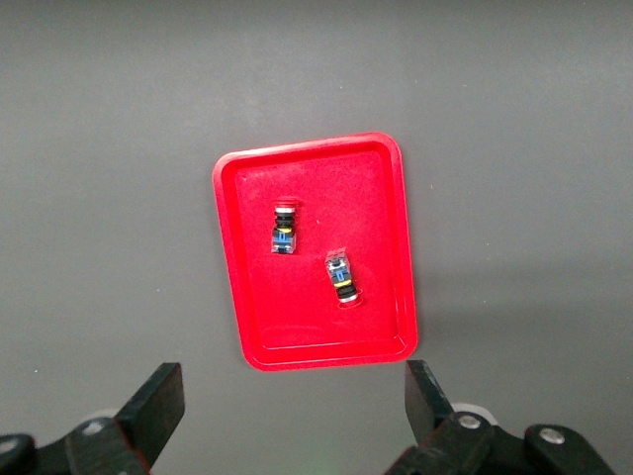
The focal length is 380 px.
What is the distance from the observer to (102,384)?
65.0 cm

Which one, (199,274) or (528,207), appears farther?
(199,274)

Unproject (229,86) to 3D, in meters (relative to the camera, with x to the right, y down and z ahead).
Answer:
(-0.128, -0.222, 0.546)

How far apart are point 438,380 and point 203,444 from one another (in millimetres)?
412

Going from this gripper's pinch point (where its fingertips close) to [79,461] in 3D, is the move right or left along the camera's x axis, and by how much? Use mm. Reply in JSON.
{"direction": "left", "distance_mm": 48}

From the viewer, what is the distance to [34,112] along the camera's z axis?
578mm

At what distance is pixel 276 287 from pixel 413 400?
0.467 m

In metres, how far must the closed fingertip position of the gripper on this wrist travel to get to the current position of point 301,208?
0.418

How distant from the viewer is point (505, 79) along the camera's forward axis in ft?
1.681

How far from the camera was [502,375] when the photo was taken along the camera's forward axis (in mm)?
584

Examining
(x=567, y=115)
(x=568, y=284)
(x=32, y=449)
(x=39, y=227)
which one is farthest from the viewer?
(x=39, y=227)

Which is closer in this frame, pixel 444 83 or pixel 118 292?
pixel 444 83

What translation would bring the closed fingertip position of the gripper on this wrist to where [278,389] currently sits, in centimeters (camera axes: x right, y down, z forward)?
(-5.7, 17.8, 45.8)

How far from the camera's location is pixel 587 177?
52.5 centimetres

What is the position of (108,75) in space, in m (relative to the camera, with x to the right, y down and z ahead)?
(-0.311, -0.244, 0.558)

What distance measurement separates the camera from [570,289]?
55.3 centimetres

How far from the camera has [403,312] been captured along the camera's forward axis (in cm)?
56.5

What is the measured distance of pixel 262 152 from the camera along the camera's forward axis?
1.767 feet

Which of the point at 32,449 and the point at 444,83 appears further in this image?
the point at 444,83

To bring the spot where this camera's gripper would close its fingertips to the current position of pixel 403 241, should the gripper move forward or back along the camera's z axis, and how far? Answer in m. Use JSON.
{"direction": "forward", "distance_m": 0.377}

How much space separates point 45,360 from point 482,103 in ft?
2.649

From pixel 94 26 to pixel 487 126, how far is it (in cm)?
57.6

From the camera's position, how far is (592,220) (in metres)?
0.534

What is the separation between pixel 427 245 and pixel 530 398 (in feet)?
0.951

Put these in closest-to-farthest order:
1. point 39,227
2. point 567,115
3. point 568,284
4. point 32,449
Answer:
point 32,449
point 567,115
point 568,284
point 39,227

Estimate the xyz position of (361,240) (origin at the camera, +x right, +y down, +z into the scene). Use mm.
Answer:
(62, -1, 567)

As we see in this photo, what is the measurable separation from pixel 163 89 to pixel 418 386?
0.568 m
